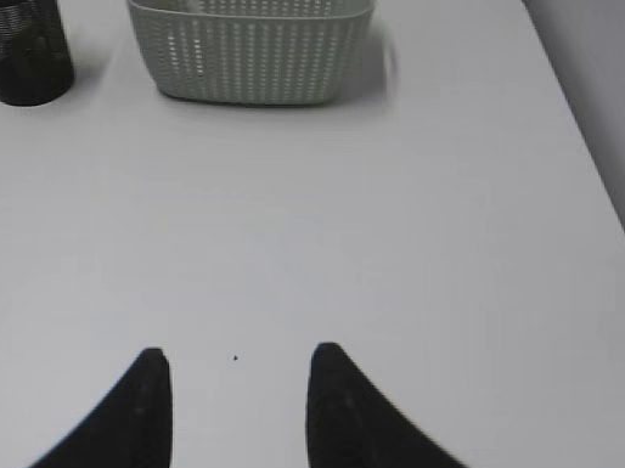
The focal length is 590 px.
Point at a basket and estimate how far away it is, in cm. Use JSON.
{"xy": [230, 51], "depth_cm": 46.9}
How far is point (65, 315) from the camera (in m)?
0.387
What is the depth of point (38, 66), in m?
0.499
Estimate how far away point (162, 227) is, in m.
0.432
